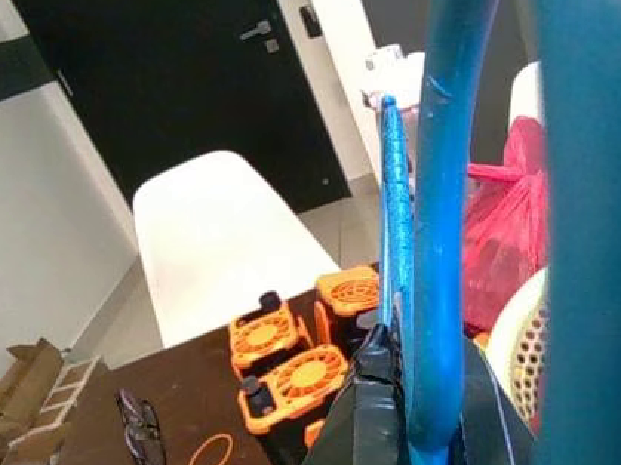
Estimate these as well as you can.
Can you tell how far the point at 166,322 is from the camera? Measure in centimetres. roughly 118.5 cm
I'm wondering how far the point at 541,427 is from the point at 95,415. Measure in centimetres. roughly 69.4 cm
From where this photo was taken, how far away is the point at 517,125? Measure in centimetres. roughly 50.7 cm
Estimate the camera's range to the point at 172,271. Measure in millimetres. roughly 1191 mm
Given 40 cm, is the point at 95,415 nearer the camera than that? no
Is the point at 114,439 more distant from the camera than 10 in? yes
